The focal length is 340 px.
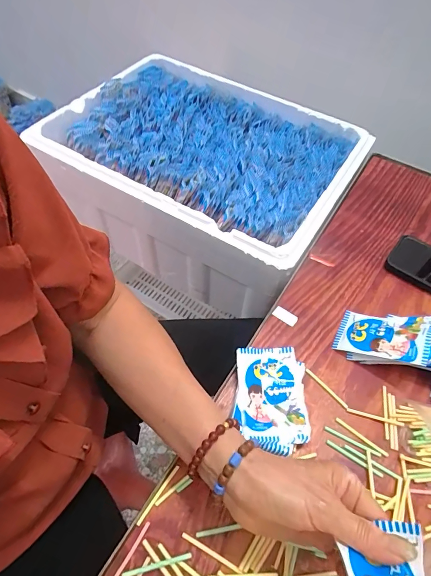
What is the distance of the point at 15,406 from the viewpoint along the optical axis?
0.285 m

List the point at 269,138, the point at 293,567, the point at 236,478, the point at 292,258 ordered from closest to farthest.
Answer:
the point at 236,478
the point at 293,567
the point at 292,258
the point at 269,138

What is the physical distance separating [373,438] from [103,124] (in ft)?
2.365

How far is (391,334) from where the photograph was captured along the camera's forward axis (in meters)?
0.416

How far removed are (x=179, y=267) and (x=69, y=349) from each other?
368mm

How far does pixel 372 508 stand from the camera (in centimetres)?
24.5

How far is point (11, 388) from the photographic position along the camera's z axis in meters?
0.276

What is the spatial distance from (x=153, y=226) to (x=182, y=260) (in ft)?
0.269

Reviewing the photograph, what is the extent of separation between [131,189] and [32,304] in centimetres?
37.8

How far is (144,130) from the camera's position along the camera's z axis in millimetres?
738

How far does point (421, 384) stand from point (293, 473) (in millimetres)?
252

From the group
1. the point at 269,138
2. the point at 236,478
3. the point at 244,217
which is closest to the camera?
the point at 236,478

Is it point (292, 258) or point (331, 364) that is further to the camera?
point (292, 258)

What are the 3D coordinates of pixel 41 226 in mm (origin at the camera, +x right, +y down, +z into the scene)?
(-133, -47, 262)

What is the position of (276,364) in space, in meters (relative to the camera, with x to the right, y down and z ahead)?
(0.072, 0.091, 0.403)

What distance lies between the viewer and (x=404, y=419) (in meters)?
0.383

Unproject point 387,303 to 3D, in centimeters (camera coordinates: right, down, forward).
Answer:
(24.7, 2.2, 48.9)

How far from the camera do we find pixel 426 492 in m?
0.344

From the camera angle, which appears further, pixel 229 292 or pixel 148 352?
pixel 229 292

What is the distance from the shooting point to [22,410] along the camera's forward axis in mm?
292

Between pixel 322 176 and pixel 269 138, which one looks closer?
pixel 322 176

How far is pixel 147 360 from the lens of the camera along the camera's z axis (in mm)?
313

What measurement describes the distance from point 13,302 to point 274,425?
27.7cm
